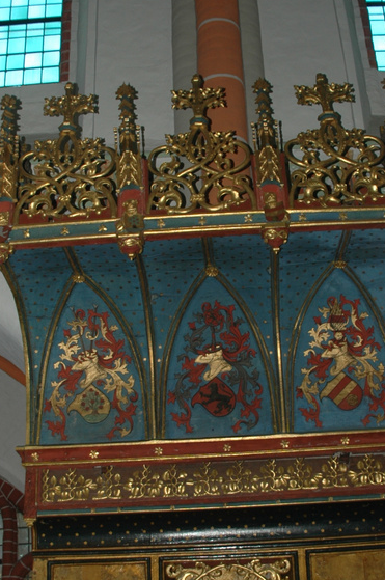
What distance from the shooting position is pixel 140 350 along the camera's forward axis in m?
6.21

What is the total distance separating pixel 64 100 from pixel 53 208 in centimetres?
81

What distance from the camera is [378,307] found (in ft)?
20.0

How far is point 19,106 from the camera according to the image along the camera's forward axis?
6.32 m

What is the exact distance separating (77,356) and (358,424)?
191cm

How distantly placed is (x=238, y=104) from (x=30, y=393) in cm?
259

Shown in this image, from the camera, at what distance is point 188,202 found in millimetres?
6645

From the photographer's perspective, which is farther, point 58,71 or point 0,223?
point 58,71

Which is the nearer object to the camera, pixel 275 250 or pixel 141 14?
pixel 275 250

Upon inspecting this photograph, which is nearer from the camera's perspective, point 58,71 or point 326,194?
point 326,194

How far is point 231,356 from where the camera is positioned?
619cm

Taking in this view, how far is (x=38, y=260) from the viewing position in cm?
580

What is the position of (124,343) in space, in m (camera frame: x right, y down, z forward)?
(-0.45, 0.36, 6.20)

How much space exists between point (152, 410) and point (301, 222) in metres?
1.59

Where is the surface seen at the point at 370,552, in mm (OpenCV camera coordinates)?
(1130, 1663, 5739)

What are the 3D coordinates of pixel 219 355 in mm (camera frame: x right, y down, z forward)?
(181, 439, 6201)

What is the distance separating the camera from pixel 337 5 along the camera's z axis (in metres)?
8.39

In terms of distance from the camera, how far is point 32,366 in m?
6.17

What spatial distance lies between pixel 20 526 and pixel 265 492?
4.66 meters

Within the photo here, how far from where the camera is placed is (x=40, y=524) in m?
5.84

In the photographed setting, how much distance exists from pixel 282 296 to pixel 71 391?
1.53 metres
